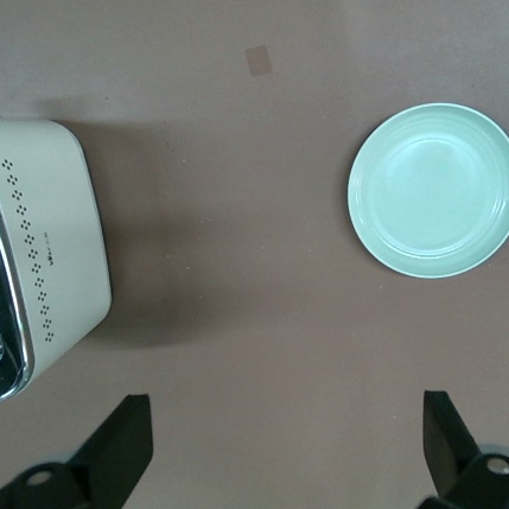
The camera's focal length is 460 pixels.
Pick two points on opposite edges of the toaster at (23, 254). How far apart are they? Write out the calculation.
Actual span ≈ 25.0 cm
Endpoints: (23, 120), (23, 388)
Apparent span = 388 - 120 = 268 px
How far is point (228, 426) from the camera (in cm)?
60.7
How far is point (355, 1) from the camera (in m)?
0.50
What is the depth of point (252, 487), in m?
0.63
